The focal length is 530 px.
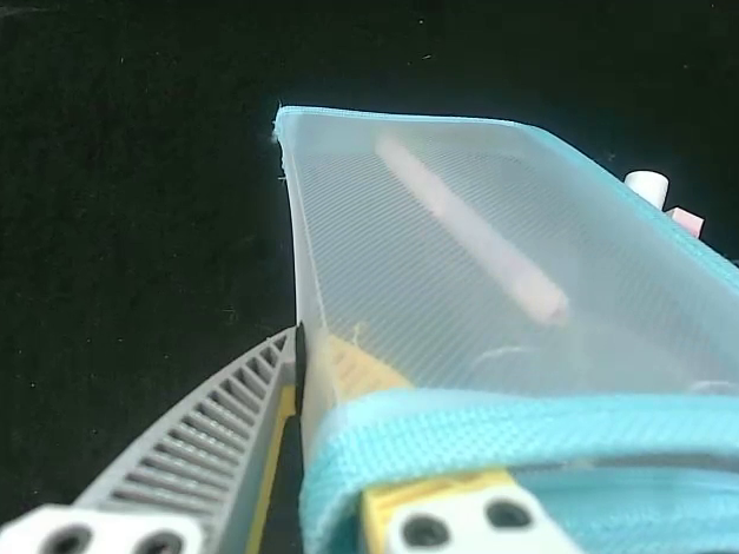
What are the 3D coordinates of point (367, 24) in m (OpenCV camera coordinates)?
(-0.001, -0.153, 0.324)

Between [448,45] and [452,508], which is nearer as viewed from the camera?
[452,508]

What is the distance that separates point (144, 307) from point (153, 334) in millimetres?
16

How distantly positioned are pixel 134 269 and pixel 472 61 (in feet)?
0.75

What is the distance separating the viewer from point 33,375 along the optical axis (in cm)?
26.9

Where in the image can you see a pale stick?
(472, 229)

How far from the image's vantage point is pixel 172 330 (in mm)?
283

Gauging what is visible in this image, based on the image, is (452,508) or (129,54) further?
(129,54)

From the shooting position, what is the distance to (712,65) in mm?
332

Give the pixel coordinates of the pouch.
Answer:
(464, 289)

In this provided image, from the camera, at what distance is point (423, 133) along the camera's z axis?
0.932 ft

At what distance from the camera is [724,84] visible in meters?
0.33

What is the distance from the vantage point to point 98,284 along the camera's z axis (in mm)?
285

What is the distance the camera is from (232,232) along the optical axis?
0.30 meters

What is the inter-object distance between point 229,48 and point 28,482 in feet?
0.84

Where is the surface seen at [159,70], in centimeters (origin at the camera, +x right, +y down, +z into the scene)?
(-12.3, -12.1, 31.1)

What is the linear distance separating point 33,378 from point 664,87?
0.39 m

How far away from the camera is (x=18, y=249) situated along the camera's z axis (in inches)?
11.12
